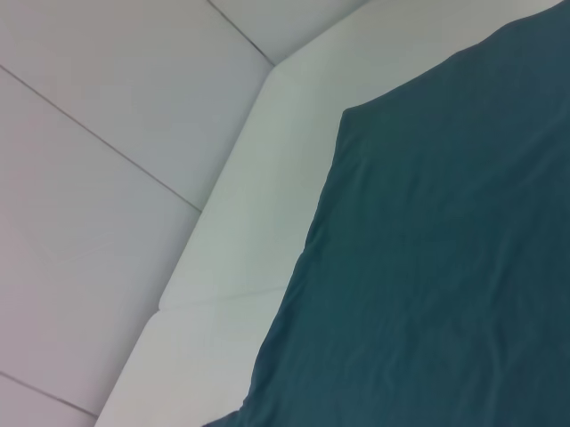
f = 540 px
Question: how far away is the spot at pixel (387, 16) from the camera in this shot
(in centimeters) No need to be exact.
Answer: Maybe 87 cm.

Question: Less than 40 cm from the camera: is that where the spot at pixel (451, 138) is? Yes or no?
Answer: no

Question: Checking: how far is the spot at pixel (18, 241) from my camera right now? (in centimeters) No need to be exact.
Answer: The depth is 80 cm.

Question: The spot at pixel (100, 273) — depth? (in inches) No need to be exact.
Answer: About 34 in from the camera.

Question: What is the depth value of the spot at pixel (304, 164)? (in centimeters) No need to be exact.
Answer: It's roughly 79 cm from the lens.

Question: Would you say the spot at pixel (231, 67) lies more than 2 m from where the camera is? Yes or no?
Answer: no

